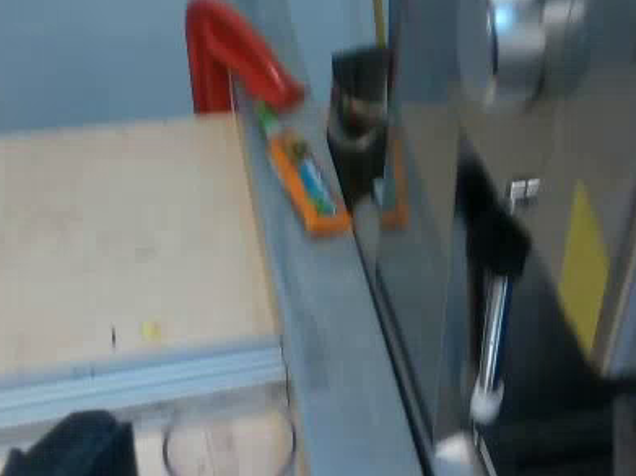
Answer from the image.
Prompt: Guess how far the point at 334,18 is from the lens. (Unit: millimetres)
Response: 1284 millimetres.

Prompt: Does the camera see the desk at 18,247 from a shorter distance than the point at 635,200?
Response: No.

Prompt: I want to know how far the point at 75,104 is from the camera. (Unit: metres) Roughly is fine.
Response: 1.31 metres.

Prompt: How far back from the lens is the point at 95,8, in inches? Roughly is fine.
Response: 48 inches.

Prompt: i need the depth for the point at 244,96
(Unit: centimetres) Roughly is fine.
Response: 66 centimetres.

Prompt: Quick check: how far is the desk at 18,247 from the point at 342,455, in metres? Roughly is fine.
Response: 0.28 metres.

